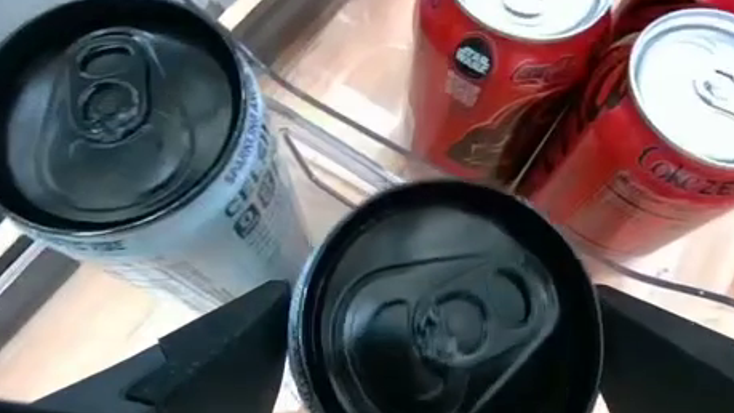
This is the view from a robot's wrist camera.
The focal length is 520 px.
From the camera's viewpoint, the closer of pixel (726, 274) and pixel (464, 55) is pixel (464, 55).
From the camera's viewpoint, the closer of pixel (627, 232) and pixel (718, 402) is pixel (718, 402).
From the camera's viewpoint, the closer of pixel (565, 117) and pixel (56, 52) is pixel (56, 52).
The distance of pixel (627, 232) from pixel (648, 18) is about 3 in.
The estimated distance from pixel (565, 117) to pixel (464, 55) is 2 in.
Pixel (648, 18) has a depth from the camera of 7 in.
